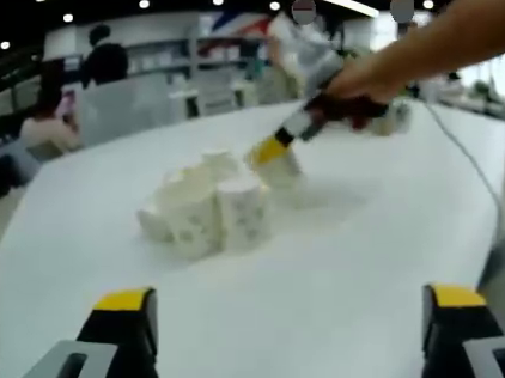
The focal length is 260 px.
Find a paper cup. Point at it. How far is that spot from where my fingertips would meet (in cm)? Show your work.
Where the fingertips would meet: at (274, 279), depth ~ 12.4 cm
Paper cup: at (243, 205), depth ~ 28.7 cm
Forward = object depth - fingertip depth = 28.7 - 12.4 = 16.3 cm
Right of the fingertips ~ -3.9 cm
Down from the fingertips ~ -2.4 cm
Distance = sqrt(forward**2 + right**2 + down**2) = sqrt(16.3**2 + (-3.9)**2 + (-2.4)**2) = 16.9 cm
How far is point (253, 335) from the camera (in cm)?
20.1
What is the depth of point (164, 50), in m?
4.175
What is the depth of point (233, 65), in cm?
511.8
